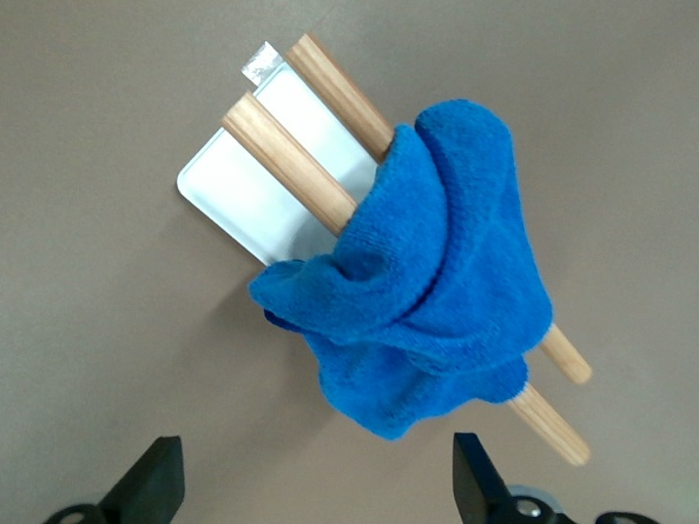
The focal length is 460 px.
In the comparison between the towel seen at 440,290 and the tray seen at 233,185, the closer to the camera is the towel.
The depth of the spot at pixel 363,516 is 34.2 cm.
Measured from the camera, the spot at pixel 361,159 is 30.0 cm away.
From the viewpoint, the spot at pixel 487,62 is farther than the spot at pixel 254,217 by approximately 4.2 cm.
